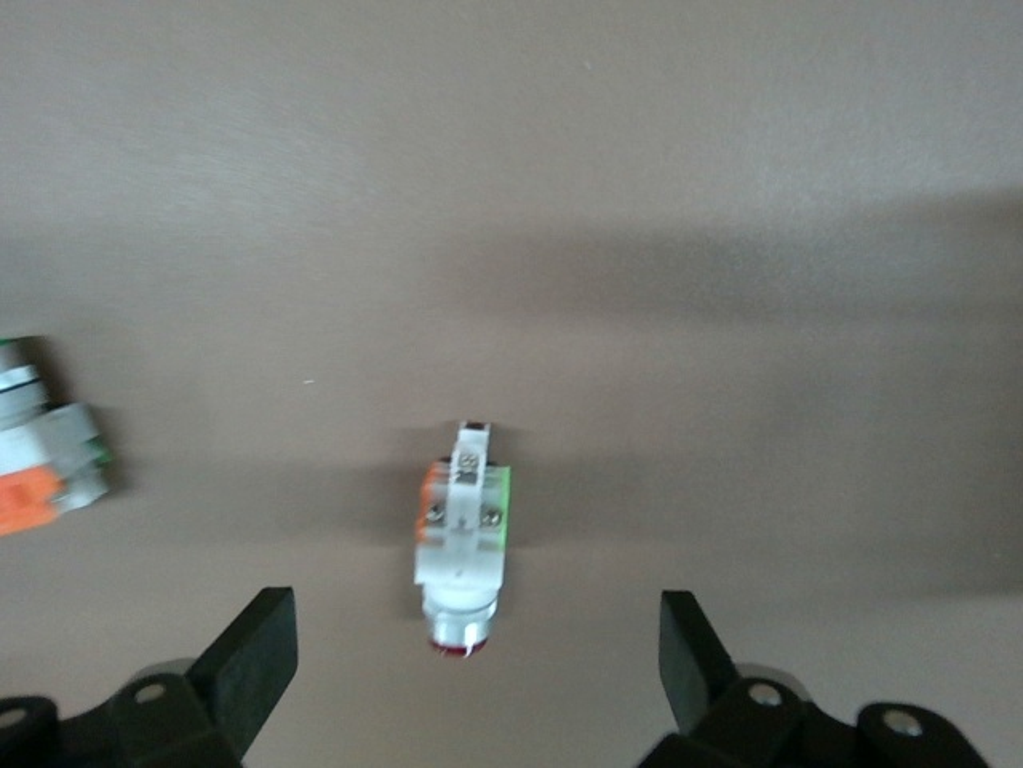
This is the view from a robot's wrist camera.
What's the physical length of the red button @ column 462, row 536? (in inches) Roughly is fine.
~3 inches.
distance from camera to the orange-red block @ column 40, row 464? (in inches) Roughly is fine.
~8 inches.
What's the camera's distance to the red button @ column 462, row 536? (in inches) Roughly is fine.
~8 inches.
